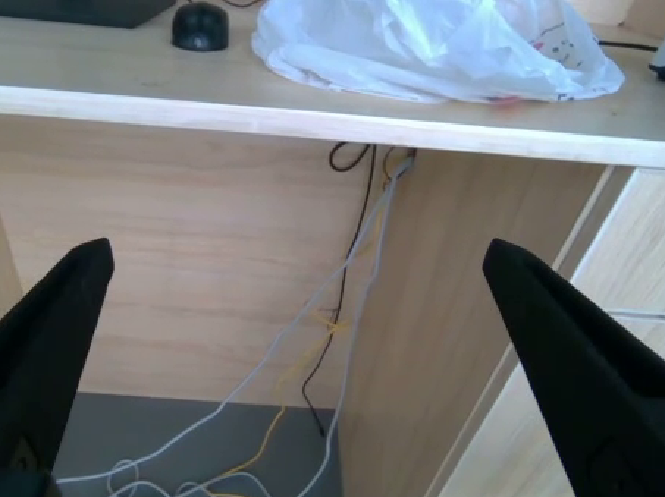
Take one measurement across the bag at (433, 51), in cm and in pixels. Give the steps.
Actual size ≈ 27.6 cm
Endpoints: (253, 51), (602, 51)
Size in the image = 602 - 253 = 349 px
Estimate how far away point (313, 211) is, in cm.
87.1
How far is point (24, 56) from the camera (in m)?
0.365
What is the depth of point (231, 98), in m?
0.315
